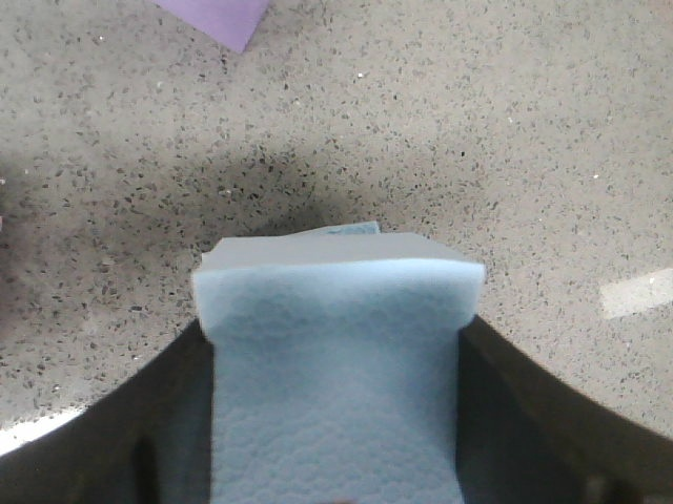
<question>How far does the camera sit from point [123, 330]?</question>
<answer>I'd estimate 8.4 inches.</answer>
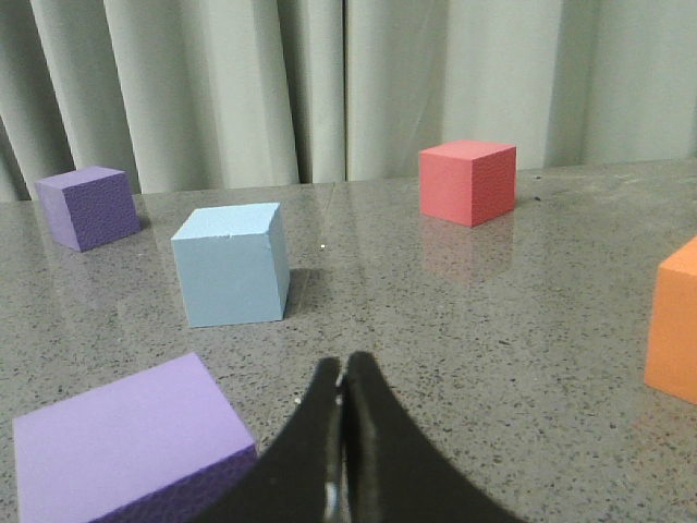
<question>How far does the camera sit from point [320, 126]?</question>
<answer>I'd estimate 24.3 inches.</answer>
